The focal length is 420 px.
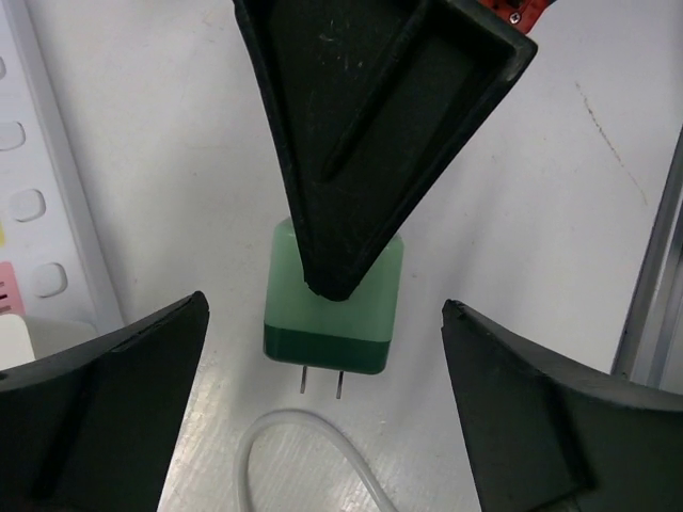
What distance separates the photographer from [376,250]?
0.383 feet

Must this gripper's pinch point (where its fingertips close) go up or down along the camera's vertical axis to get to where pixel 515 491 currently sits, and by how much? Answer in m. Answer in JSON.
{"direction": "down", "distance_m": 0.032}

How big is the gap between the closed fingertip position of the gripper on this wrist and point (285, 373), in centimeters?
10.2

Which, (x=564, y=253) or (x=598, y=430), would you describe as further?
(x=564, y=253)

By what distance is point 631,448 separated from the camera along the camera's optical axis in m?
0.054

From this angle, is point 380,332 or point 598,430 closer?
point 598,430

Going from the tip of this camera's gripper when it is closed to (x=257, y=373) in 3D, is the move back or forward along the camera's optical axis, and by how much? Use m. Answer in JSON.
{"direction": "forward", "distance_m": 0.085}

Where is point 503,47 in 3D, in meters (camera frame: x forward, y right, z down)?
(0.088, 0.035, -0.045)

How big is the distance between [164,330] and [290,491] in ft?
0.501

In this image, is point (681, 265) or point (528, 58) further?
point (681, 265)

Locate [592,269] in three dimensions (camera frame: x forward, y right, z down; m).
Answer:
(0.272, 0.166, 0.007)

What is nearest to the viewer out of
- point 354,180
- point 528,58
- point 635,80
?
point 528,58

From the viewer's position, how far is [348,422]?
0.234 meters

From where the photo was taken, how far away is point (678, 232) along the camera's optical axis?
0.282 metres

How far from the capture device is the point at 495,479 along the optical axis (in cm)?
9.9

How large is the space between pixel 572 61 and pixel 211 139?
0.268 m

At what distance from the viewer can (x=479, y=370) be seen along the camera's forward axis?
11.1 centimetres

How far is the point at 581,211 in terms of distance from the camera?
0.920 ft

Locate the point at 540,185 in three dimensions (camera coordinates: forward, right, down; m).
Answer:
(0.281, 0.136, -0.050)

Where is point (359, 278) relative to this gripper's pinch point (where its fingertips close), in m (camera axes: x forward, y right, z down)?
(-0.030, 0.011, -0.012)

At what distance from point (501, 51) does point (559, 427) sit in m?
0.076

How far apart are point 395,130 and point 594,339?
0.751 feet

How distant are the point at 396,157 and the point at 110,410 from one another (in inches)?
3.51

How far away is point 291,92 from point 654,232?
0.955 feet

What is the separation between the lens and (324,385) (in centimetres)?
23.7

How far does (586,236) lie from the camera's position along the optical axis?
0.908 ft

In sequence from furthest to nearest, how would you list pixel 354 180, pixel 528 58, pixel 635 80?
pixel 635 80, pixel 354 180, pixel 528 58
